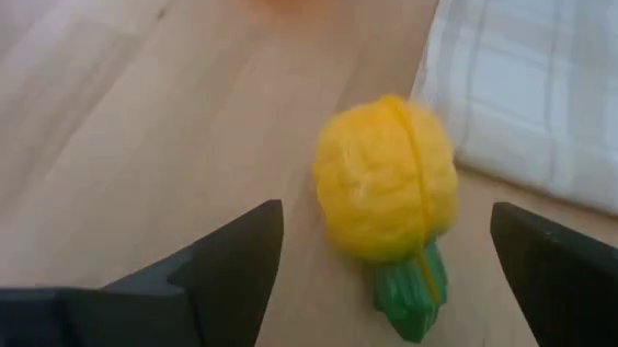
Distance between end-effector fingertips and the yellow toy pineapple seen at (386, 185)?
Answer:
About 1.3 centimeters
